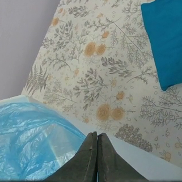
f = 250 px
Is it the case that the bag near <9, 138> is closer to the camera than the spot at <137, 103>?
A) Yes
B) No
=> A
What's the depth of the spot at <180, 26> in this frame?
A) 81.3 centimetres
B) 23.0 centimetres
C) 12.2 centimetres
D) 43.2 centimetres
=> D
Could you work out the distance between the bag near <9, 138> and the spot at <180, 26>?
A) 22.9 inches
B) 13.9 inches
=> B
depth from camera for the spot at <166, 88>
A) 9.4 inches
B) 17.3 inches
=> B
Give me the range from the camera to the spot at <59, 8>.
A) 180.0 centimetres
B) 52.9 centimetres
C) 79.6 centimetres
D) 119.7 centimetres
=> C
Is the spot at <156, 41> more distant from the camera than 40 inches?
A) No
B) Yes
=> A
